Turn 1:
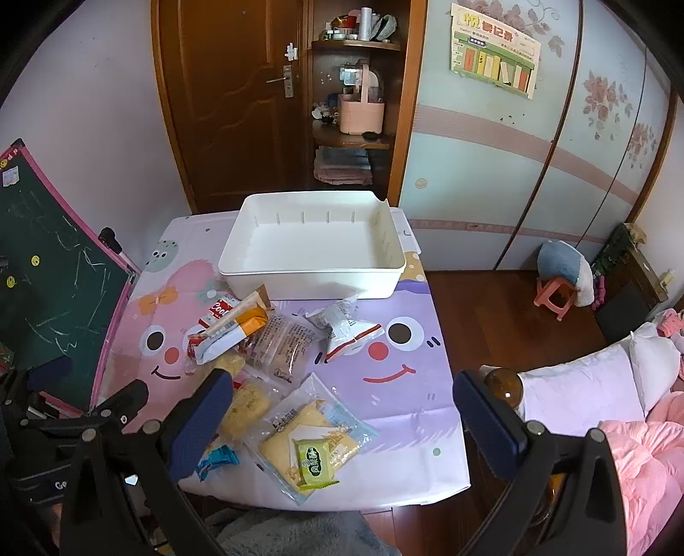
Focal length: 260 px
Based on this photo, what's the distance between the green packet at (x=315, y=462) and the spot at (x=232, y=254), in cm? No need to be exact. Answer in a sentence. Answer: The direct distance between the green packet at (x=315, y=462) and the spot at (x=232, y=254) works out to 38cm.
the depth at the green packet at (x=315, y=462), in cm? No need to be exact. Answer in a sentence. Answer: From the lens, the green packet at (x=315, y=462) is about 27cm away.
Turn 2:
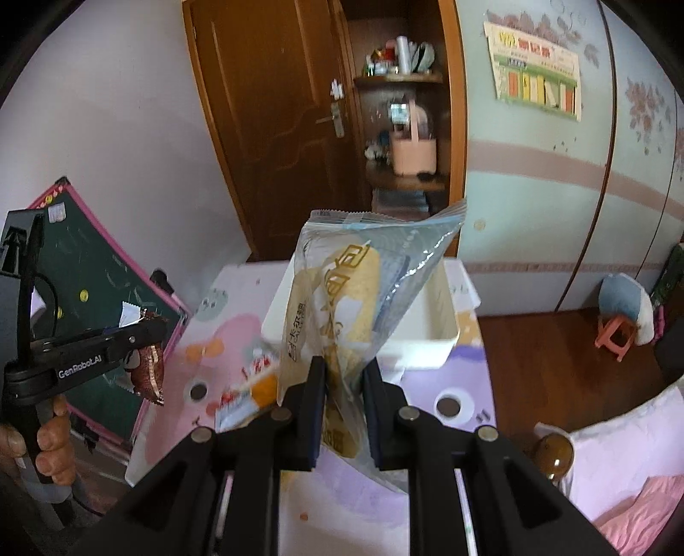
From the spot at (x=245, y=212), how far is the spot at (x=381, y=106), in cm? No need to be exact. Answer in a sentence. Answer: Between the spot at (x=245, y=212) and the spot at (x=381, y=106), the distance is 111cm.
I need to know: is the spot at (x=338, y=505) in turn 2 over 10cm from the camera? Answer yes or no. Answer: yes
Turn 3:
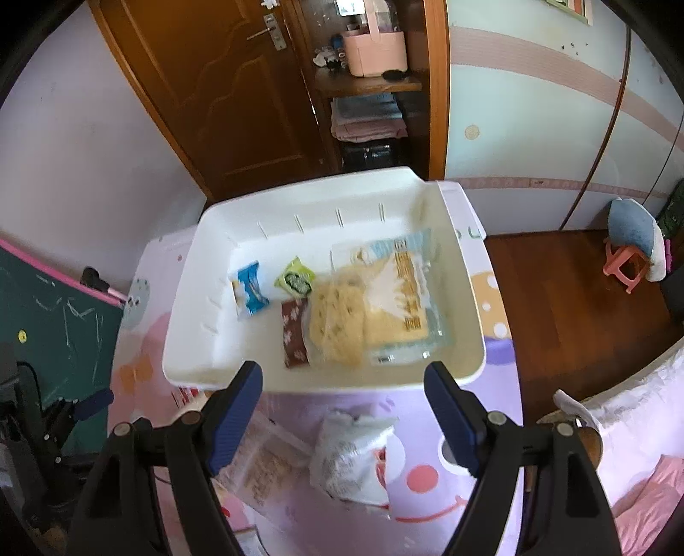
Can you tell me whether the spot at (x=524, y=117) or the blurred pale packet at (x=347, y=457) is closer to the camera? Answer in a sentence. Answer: Looking at the spot at (x=524, y=117) and the blurred pale packet at (x=347, y=457), the camera sits closer to the blurred pale packet at (x=347, y=457).
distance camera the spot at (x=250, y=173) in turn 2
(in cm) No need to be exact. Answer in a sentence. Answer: Along the camera's viewing axis, the spot at (x=250, y=173) in turn 2 is 143cm out.
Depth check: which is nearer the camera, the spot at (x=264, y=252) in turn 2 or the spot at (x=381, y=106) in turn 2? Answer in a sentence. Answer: Between the spot at (x=264, y=252) in turn 2 and the spot at (x=381, y=106) in turn 2, the lens is nearest to the spot at (x=381, y=106) in turn 2.
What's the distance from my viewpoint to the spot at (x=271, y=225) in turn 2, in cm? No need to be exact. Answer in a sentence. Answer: Relative to the camera, the spot at (x=271, y=225) in turn 2 sits at a depth of 168cm.
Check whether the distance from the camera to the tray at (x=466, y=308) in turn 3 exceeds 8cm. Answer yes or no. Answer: yes
